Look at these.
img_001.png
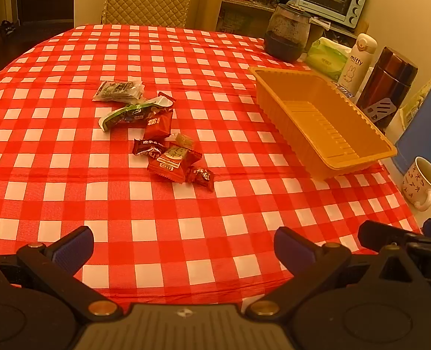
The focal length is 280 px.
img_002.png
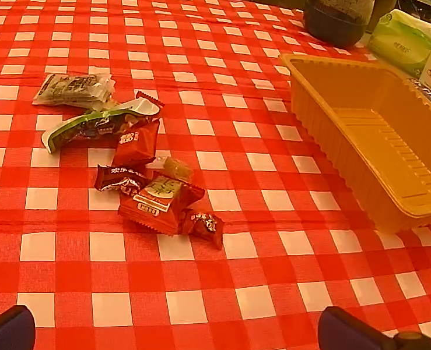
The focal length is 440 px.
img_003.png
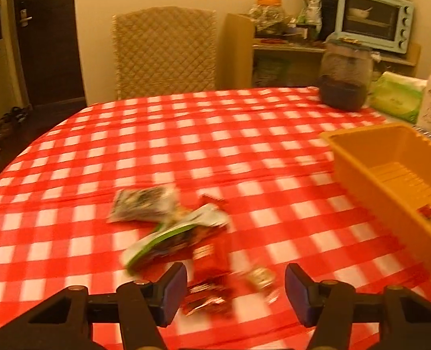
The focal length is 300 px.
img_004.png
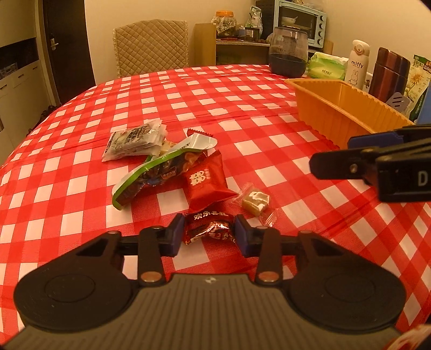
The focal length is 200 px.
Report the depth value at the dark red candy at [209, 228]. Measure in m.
0.142 m
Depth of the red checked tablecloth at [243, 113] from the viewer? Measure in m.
0.326 m
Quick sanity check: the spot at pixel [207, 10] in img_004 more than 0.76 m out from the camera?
Yes
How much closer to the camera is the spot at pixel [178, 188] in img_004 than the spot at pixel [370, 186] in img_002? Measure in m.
0.210 m
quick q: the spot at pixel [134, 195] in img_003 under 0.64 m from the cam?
Yes
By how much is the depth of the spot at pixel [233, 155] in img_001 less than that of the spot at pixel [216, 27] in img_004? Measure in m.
0.578 m
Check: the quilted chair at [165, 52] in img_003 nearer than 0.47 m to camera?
No
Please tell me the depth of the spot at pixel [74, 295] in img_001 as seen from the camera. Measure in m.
0.062 m
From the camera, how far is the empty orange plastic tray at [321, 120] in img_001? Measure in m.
0.570 m
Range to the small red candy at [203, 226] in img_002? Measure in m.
0.356 m
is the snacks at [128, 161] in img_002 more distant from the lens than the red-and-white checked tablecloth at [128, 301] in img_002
Yes
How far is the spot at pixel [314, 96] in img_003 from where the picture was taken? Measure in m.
0.721 m
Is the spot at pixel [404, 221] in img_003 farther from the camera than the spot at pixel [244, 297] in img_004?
Yes
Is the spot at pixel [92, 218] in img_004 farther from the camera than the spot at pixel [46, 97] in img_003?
No
